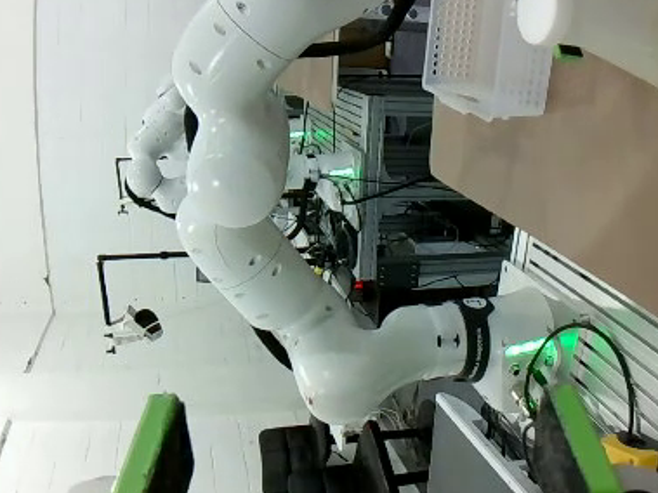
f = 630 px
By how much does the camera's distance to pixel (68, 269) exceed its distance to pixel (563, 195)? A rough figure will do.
approximately 4.2 m

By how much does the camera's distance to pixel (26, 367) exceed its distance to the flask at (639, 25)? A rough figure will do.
approximately 3.8 m

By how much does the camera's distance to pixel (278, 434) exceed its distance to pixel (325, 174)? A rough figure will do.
approximately 1.3 m

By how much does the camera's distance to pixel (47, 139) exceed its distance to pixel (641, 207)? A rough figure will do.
approximately 3.9 m

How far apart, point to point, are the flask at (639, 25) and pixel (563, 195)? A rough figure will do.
approximately 0.3 m

